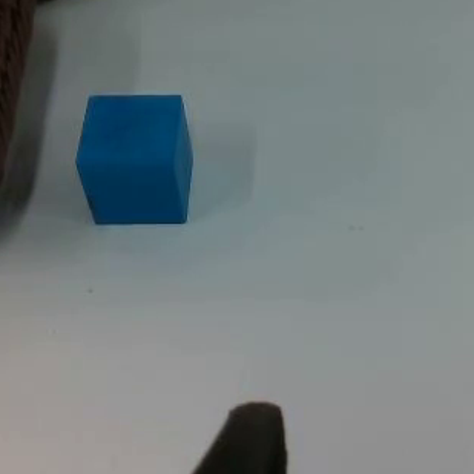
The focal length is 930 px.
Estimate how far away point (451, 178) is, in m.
0.52
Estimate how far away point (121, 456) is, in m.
0.41
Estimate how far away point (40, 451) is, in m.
0.42
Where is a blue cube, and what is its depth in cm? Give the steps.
Position in the image: (135, 146)
Endpoints: (134, 95), (134, 223)
Apparent span = 223 - 95 = 128 px
Physical span ≈ 6.7 cm
Depth = focal length * physical span / apparent span = 930 * 6.7 / 128 = 48.7 cm
